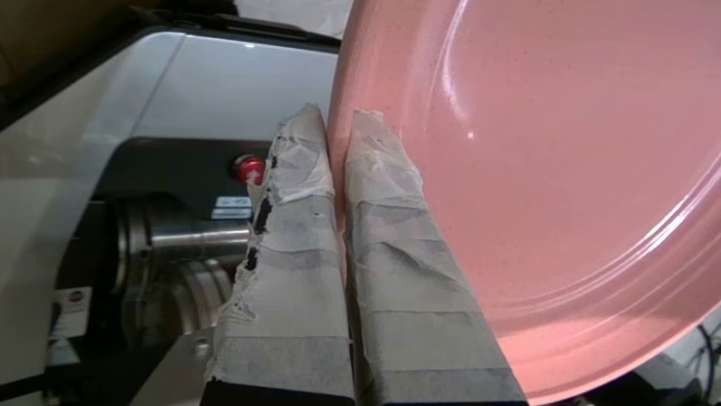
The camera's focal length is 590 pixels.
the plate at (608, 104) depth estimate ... 19.4 cm
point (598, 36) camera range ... 18.0 cm
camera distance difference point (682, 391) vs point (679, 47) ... 37.6 cm
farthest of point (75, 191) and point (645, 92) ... Point (75, 191)
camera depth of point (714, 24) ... 19.5 cm
